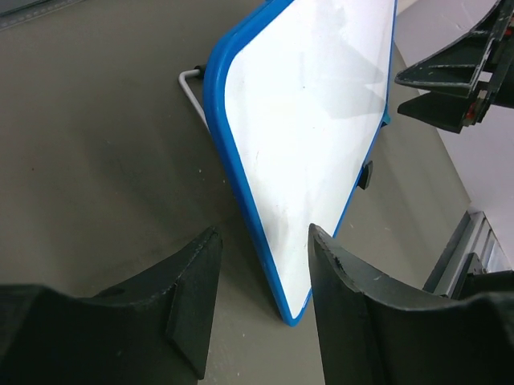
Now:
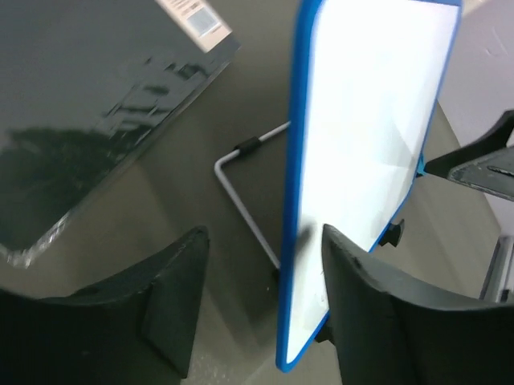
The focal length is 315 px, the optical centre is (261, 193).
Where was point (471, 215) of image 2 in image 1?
[439, 180]
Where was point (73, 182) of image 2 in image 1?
out of view
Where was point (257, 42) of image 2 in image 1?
out of view
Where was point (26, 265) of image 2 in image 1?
out of view
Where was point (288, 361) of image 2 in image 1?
moved
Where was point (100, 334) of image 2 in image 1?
on the gripper
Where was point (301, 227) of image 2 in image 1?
moved
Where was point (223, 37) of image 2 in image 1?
out of view
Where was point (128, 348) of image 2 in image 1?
on the gripper
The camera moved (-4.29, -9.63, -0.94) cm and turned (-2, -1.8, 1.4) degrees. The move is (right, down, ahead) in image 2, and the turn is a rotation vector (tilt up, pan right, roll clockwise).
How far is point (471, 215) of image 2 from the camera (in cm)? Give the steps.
Same point in image 1: (439, 180)
Lens distortion: small
Corrected for the turn = (439, 180) rotated by (2, 1.8, -1.4) degrees = (452, 164)
Disparity in y = 164 - 215 = -51 px
Pixels from centre = 164 - 193 = -29 px
Depth = (focal length * move down - pixels from centre * move ahead) / disparity = (315 * (-9.63) - (-29) * (-0.94)) / (-51) = (-3033.45 - 27.26) / (-51) = -3060.71 / (-51) = 60.0 cm
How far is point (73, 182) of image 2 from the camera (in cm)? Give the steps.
Same point in image 1: out of view, so can't triangulate
Estimated depth: about 17.4 cm
